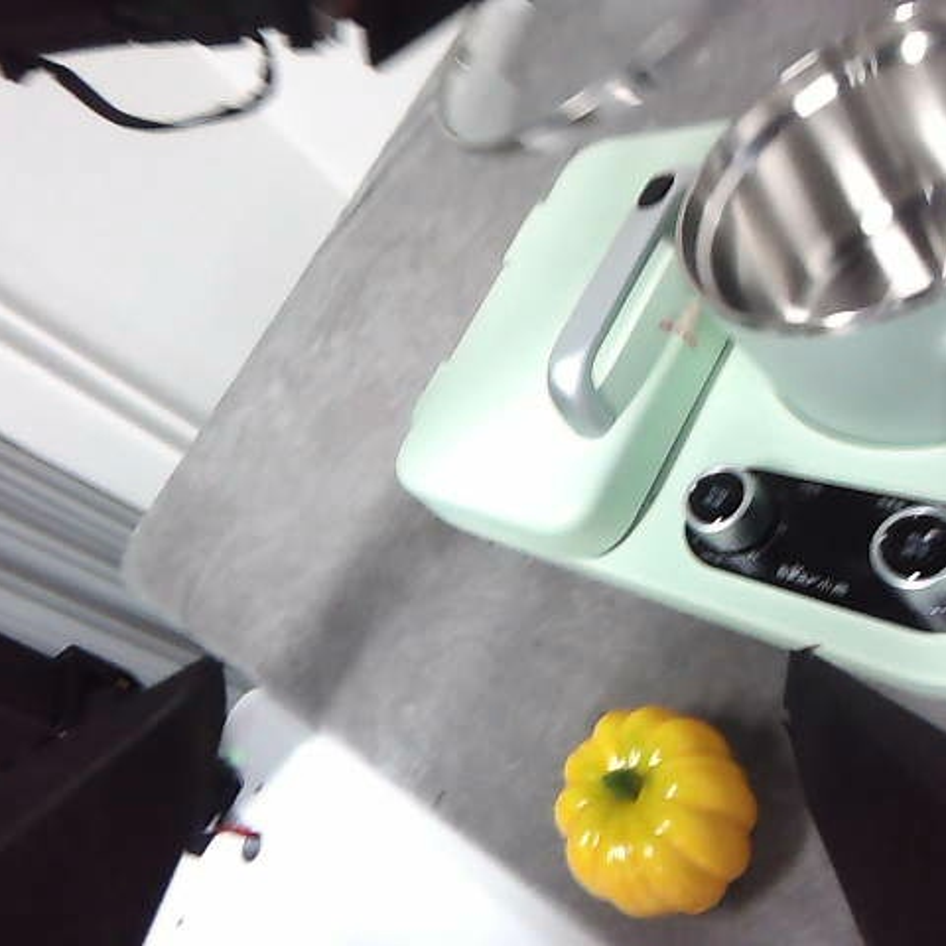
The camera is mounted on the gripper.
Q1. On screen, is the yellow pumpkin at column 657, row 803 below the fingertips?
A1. yes

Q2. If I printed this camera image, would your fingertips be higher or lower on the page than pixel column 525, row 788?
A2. higher

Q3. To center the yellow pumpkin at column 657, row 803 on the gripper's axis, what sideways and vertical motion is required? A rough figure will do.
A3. 59 millimeters to the right, then 175 millimeters down

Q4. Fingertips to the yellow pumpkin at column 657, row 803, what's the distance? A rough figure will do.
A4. 253 millimeters

